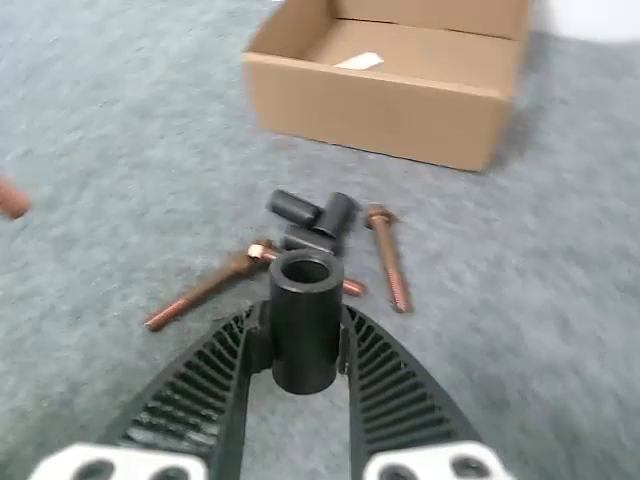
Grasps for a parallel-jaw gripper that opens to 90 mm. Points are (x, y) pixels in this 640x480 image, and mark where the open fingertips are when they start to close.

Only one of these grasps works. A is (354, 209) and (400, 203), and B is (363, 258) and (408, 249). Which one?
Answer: B

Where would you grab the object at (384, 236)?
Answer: [[363, 262], [413, 256]]

